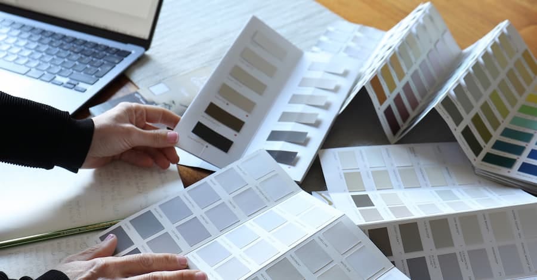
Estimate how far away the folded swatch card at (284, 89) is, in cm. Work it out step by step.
Edge pixels: (180, 162), (368, 39)
True size ≈ 40.0 cm
Size in pixels = √((368 - 180)² + (162 - 39)²) = 225 px
Focal length ≈ 540 px
Distance = focal length · true size / size in pixels = 540 · 40.0 / 225 = 96.0 cm
